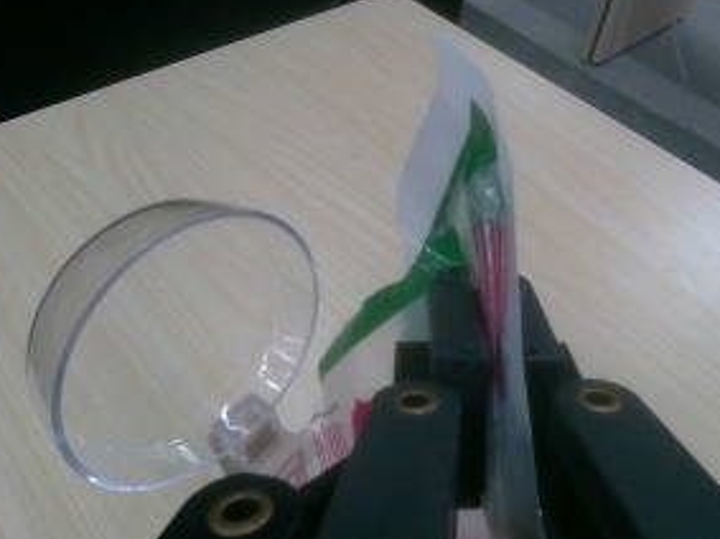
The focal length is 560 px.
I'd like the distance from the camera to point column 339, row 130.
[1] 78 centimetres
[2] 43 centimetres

2

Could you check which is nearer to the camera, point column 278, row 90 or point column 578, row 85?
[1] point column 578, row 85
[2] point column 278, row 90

2

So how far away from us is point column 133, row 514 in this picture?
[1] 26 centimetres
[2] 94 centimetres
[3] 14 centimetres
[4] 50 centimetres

1

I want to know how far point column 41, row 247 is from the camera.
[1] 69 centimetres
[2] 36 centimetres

2

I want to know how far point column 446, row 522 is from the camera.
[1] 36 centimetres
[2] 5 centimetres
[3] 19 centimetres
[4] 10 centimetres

2

